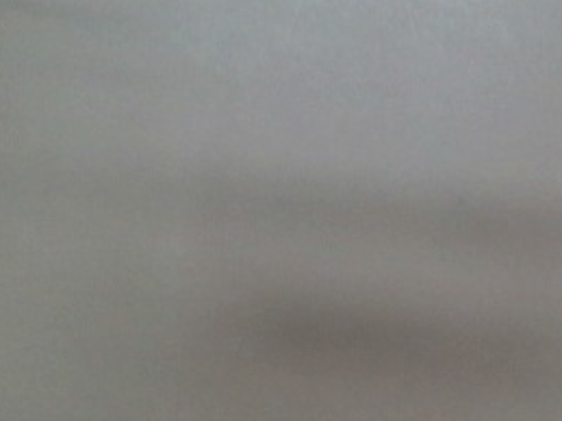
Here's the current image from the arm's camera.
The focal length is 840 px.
### Guess how far the point at (215, 9) is from the lens.
A: 5 cm
B: 25 cm
C: 12 cm
D: 56 cm
D

### Estimate, in the real 3D scene, the distance from the point at (29, 287) to the point at (215, 9).
A: 23 cm
B: 75 cm
C: 34 cm
D: 51 cm
A

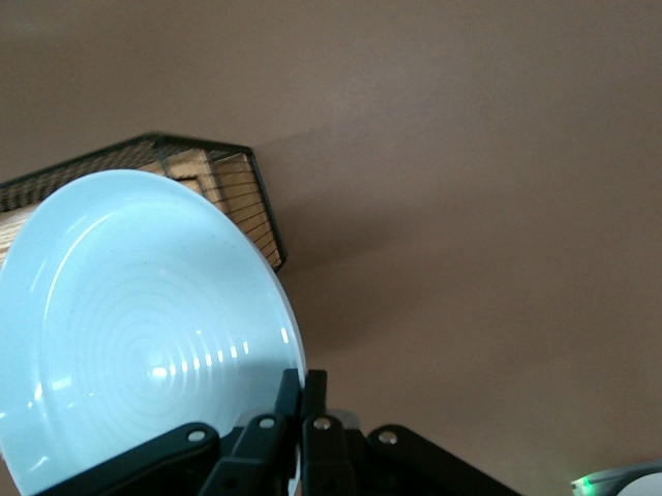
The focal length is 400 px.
### Guess how far the plate at (136, 331) is from the lens.
A: 21 cm
B: 13 cm
A

### Estimate, in the real 3D scene, the distance from the point at (284, 269) to the plate at (136, 331).
A: 50 cm
B: 34 cm
C: 74 cm
D: 108 cm
B

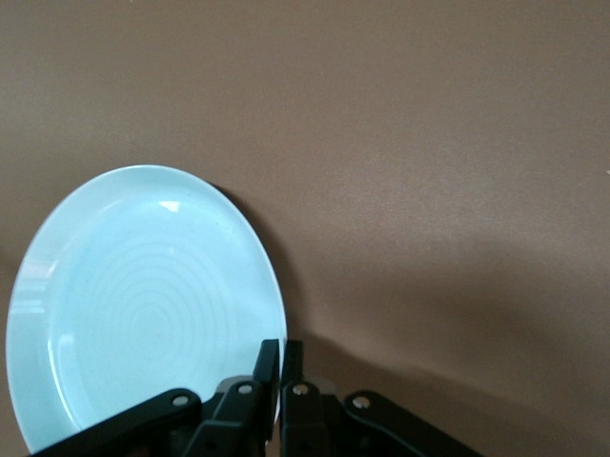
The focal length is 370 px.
### Guess how far the plate at (143, 306) is from the lens.
A: 32 cm
B: 21 cm
C: 50 cm
D: 77 cm
B

### Estimate, in the real 3D scene, the distance from the plate at (143, 306) to the point at (372, 266).
A: 9 cm
B: 13 cm
C: 6 cm
B

